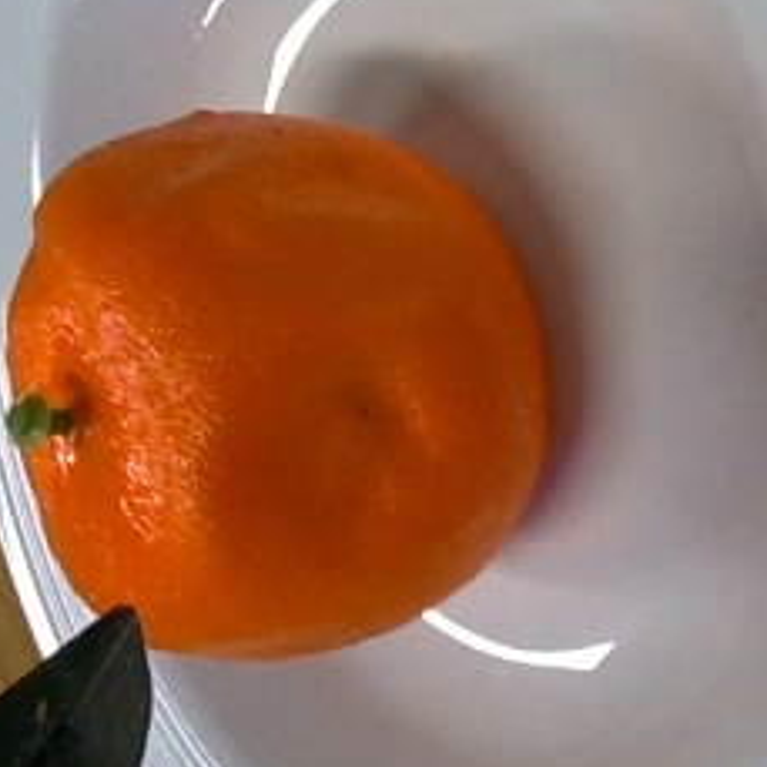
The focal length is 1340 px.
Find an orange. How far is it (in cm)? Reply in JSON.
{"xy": [276, 360], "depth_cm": 14.7}
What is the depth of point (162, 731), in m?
0.221
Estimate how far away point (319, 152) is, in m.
0.165
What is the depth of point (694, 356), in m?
0.161
